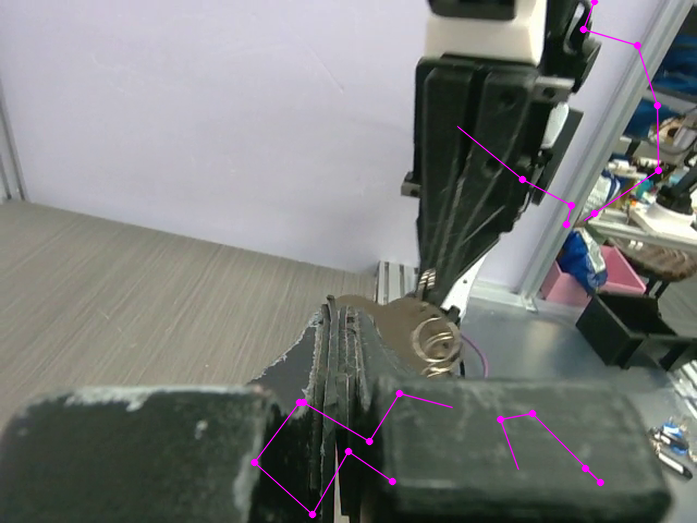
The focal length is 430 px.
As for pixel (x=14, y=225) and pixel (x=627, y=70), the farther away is pixel (x=14, y=225).
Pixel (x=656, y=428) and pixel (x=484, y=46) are 65.1 centimetres apart.
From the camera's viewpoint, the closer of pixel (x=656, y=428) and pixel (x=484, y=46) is pixel (x=484, y=46).
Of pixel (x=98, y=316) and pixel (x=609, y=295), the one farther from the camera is pixel (x=609, y=295).
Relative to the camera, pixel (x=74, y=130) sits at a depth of 74.9 centimetres.
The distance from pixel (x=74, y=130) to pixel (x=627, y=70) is 90.8 centimetres.
